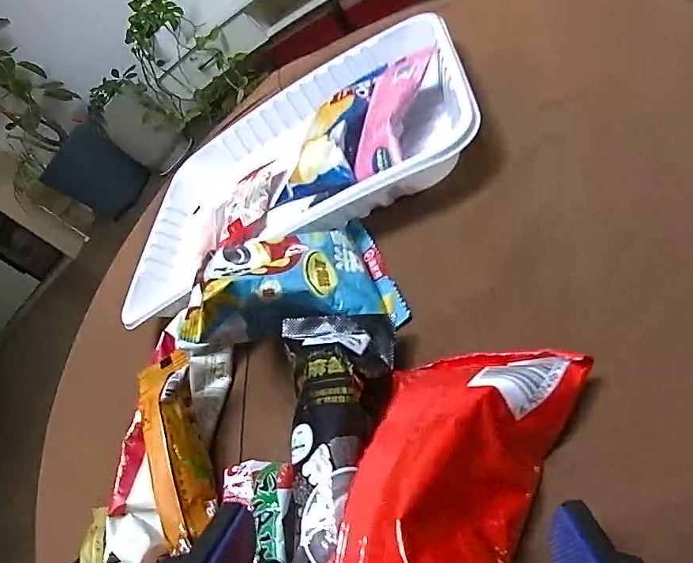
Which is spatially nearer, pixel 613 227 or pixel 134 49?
pixel 613 227

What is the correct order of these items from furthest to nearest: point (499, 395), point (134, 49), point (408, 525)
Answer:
point (134, 49), point (499, 395), point (408, 525)

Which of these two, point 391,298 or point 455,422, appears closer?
point 455,422

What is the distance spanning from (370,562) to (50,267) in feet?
12.348

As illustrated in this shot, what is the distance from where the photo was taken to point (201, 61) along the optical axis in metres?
2.090

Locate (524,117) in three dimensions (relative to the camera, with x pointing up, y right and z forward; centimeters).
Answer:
(10.1, 10.0, 26.0)

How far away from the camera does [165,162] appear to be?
252.1 cm

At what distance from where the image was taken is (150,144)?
95.38 inches

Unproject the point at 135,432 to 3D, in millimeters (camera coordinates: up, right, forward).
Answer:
(-81, -124, 250)

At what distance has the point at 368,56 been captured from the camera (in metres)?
0.373

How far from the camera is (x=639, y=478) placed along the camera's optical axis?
0.407 ft

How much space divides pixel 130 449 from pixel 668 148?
324 mm

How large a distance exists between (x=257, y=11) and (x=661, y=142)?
7.282 feet

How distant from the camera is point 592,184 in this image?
0.204 metres

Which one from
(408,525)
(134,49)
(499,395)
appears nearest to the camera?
(408,525)

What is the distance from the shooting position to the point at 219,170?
1.480ft

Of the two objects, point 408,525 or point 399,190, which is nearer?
point 408,525

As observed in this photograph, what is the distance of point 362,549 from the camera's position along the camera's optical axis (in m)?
0.107

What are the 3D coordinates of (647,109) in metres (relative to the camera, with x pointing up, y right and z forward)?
(0.100, 0.152, 0.209)

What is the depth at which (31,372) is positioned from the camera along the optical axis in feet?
8.380

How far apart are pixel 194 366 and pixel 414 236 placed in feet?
0.467

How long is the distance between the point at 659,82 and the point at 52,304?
3.456m

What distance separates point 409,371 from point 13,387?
352.8 centimetres
